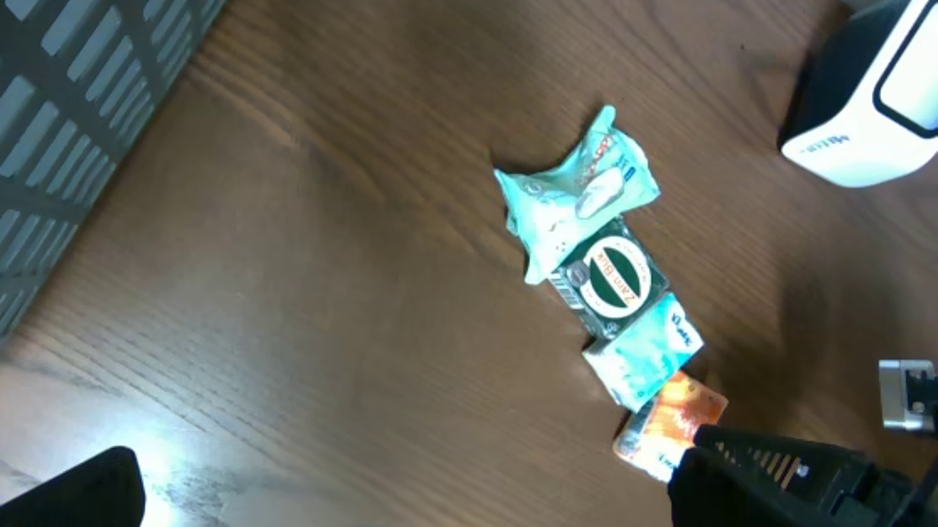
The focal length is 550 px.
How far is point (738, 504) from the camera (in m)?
0.07
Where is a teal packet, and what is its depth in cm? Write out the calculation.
Location: (564, 200)
Edges: (511, 230), (641, 152)
Apparent size = √((641 − 511)² + (230 − 152)²) = 152 px
Actual size ≈ 10.5 cm
Distance from the camera = focal length × actual size / apparent size = 550 × 10.5 / 152 = 38.0 cm
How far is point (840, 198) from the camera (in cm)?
45.5
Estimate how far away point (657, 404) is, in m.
0.38
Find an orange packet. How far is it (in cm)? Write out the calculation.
Location: (655, 438)
Edges: (634, 465), (703, 383)
Apparent size = √((703 − 634)² + (465 − 383)²) = 107 px
Actual size ≈ 7.5 cm
Distance from the camera = focal length × actual size / apparent size = 550 × 7.5 / 107 = 38.6 cm
